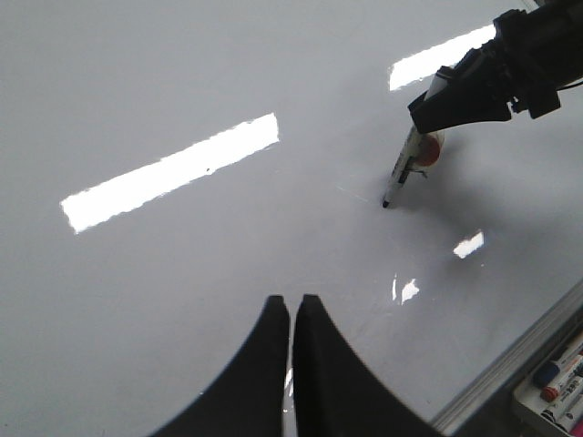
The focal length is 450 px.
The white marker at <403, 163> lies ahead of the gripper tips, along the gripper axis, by 11.4 in.
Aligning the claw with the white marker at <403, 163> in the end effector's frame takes 4.1 in to the right and 1.5 in down.
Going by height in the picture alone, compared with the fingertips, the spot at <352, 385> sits lower.
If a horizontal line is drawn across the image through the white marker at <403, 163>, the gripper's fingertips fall below it.
